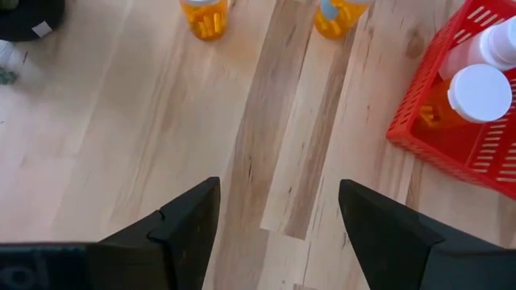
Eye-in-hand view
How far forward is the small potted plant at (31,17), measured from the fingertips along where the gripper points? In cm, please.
13.4 cm
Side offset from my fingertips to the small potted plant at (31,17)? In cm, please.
19.5 cm left
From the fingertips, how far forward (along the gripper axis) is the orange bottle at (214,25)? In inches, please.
7.0 in
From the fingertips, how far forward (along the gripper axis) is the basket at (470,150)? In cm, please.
14.6 cm
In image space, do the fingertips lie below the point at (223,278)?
No
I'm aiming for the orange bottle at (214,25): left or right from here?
Left
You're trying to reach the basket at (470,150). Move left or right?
Right
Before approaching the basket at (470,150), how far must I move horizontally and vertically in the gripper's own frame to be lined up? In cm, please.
20.0 cm right, 3.5 cm down
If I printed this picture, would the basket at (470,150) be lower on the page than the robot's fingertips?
No
